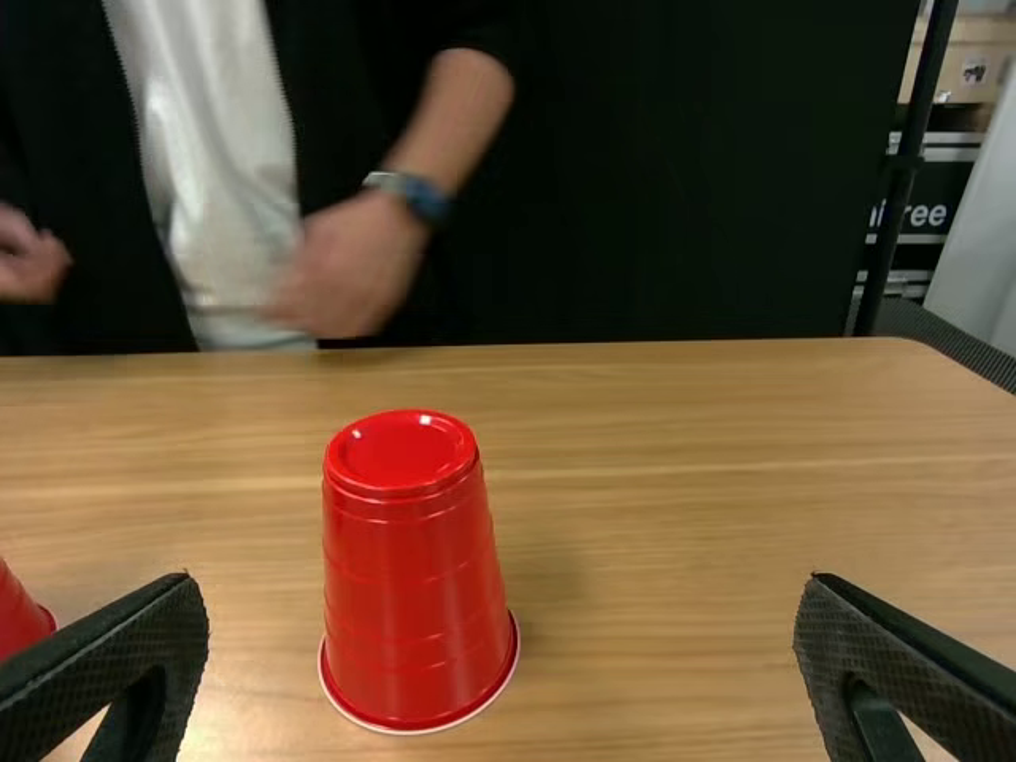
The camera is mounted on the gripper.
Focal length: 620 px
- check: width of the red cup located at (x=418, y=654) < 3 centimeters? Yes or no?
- no
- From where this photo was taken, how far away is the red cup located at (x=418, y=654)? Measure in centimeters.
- That's 24.9 centimeters.
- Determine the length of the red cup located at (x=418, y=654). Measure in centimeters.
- Roughly 13.6 centimeters.
